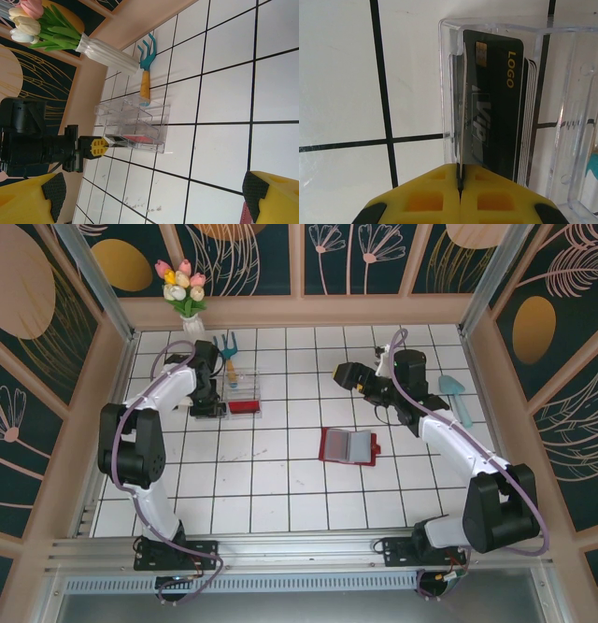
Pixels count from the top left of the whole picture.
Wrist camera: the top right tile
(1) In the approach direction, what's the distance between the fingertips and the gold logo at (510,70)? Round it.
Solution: About 0.03 metres, forward only.
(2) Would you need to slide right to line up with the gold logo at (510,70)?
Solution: Yes.
